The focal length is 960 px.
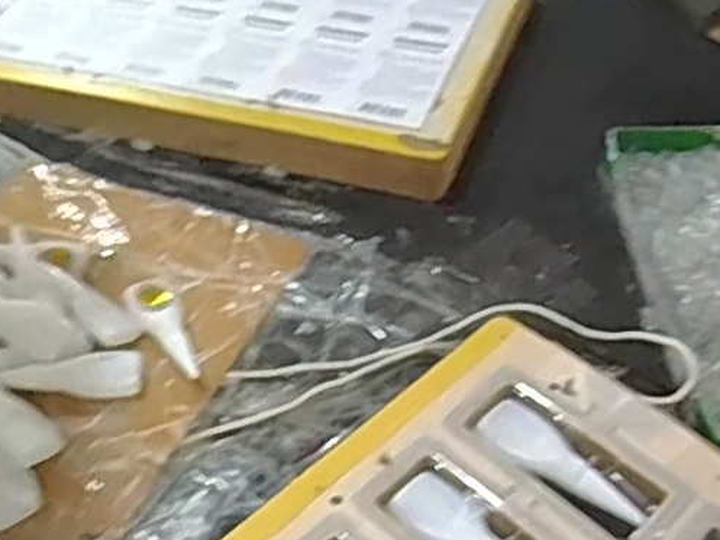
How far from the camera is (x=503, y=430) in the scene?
478 millimetres

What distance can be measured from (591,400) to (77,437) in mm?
267

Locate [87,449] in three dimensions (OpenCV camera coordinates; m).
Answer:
(-0.144, 0.095, 0.499)

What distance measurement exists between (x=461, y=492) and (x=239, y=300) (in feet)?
0.645

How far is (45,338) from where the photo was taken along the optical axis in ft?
1.743

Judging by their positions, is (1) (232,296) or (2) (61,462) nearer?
(2) (61,462)

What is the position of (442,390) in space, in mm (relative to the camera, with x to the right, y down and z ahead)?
(41, 61, 496)

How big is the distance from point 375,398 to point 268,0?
1.253ft

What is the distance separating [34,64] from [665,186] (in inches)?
17.98

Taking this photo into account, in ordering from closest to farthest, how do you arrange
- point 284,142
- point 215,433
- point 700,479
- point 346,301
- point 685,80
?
point 700,479, point 215,433, point 346,301, point 284,142, point 685,80

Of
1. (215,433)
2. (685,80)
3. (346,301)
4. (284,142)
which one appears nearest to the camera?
(215,433)

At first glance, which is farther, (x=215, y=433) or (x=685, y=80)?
(x=685, y=80)

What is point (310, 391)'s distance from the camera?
538 millimetres

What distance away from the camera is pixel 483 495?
1.481ft

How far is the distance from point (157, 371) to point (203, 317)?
5.1cm

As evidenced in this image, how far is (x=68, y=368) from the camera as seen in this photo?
52.3 centimetres

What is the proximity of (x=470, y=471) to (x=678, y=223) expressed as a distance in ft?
0.784

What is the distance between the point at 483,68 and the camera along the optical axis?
724 millimetres

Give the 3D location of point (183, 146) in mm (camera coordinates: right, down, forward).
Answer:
(-129, -89, 692)

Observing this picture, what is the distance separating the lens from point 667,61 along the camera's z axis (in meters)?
0.775

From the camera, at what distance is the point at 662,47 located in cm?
77.8

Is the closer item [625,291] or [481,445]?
[481,445]

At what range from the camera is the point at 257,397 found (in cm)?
53.3
